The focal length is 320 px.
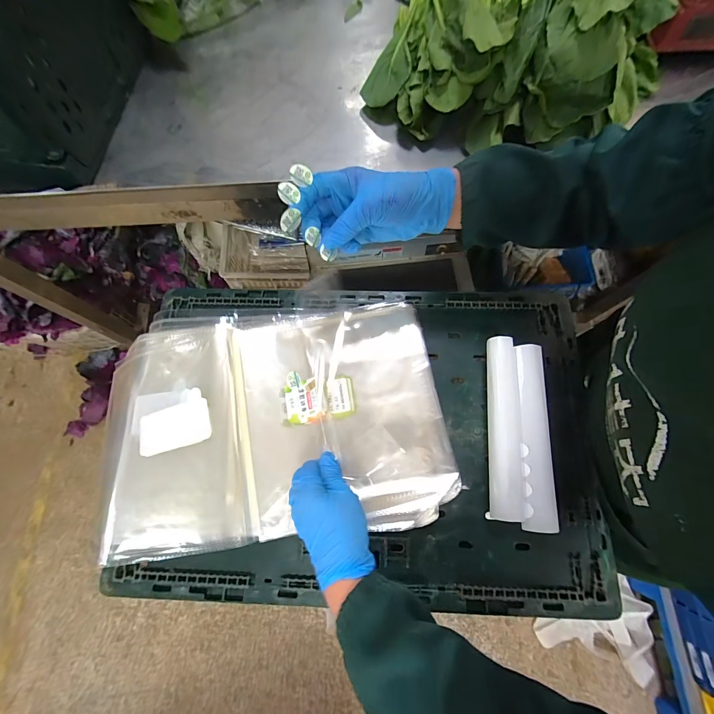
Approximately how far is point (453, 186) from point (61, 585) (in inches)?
65.38

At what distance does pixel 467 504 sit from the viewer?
1.255ft

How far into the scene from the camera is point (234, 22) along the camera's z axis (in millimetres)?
712

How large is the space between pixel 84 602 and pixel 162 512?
1.193 metres

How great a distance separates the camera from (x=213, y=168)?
56.7 centimetres

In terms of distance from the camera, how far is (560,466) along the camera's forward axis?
0.400 meters

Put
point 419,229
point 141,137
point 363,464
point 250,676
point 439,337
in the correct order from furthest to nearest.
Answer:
point 250,676
point 141,137
point 439,337
point 363,464
point 419,229

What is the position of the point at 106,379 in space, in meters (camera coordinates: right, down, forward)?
(-0.994, 0.091, 1.261)

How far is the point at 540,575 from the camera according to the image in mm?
365

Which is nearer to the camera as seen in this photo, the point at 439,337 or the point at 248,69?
the point at 439,337

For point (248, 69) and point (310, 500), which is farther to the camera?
point (248, 69)

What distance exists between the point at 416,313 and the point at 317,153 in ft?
1.193

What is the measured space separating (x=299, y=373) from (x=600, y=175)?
1.248ft

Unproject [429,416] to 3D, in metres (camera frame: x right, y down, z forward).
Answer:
(0.092, 0.076, 0.404)

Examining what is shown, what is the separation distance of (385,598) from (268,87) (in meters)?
0.847

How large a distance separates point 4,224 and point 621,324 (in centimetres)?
94.7

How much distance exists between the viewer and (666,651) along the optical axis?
973 mm

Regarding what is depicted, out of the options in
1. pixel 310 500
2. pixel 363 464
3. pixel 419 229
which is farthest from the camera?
pixel 363 464

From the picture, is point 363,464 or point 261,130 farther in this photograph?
point 261,130

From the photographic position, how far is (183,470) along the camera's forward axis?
0.386 meters

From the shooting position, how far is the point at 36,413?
1.279 metres

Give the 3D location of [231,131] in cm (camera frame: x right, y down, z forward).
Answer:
(-23.8, -42.7, 60.3)

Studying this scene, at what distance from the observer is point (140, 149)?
0.582m
